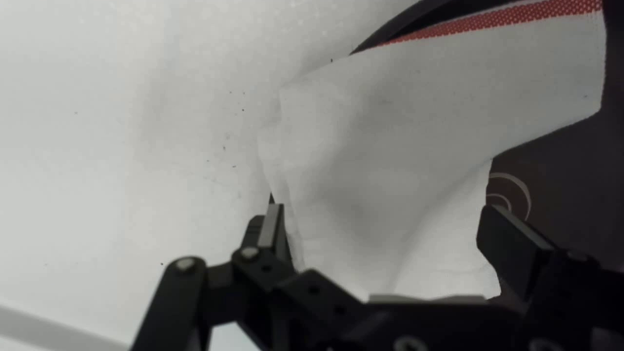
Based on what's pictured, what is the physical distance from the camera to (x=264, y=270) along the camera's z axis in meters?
0.109

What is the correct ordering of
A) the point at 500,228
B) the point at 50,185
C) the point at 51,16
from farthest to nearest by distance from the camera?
the point at 50,185
the point at 51,16
the point at 500,228

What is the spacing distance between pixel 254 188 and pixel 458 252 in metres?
0.153

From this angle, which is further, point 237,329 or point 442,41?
point 237,329

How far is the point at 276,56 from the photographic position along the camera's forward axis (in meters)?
0.239

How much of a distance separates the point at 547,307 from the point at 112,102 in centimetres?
26.9

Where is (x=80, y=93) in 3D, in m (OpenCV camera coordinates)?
(-0.162, -0.057, 0.249)

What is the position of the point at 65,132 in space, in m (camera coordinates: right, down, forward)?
(-0.178, -0.031, 0.257)

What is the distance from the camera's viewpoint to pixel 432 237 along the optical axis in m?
0.243

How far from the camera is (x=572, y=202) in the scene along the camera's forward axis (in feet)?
0.825

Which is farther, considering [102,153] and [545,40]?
[102,153]

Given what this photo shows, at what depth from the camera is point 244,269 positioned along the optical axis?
10.9 cm

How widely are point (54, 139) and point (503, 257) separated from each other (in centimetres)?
29.3

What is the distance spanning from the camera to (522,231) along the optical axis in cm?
13.1

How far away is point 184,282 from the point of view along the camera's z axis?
0.101 m

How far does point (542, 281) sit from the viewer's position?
9.7 cm

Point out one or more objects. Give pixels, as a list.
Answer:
- white cloth (390, 156)

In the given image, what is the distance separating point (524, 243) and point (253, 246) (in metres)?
0.096
